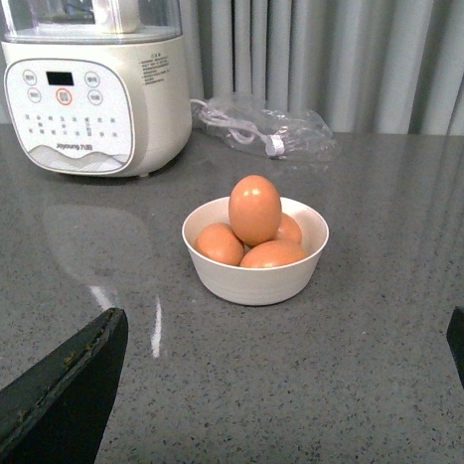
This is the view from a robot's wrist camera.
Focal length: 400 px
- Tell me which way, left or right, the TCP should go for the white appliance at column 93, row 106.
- From what I can see, left.
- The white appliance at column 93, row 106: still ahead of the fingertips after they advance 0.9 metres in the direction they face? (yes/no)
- No
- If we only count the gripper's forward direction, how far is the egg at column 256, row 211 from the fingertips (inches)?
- Approx. 7.7 inches.
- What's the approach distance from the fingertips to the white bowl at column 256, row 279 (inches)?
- Approx. 5.9 inches.
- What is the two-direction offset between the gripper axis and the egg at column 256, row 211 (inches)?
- Move 0.1 inches left and 2.8 inches down.
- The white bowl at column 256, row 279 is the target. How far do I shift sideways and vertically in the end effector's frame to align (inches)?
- It's 0.1 inches left and 4.0 inches down.
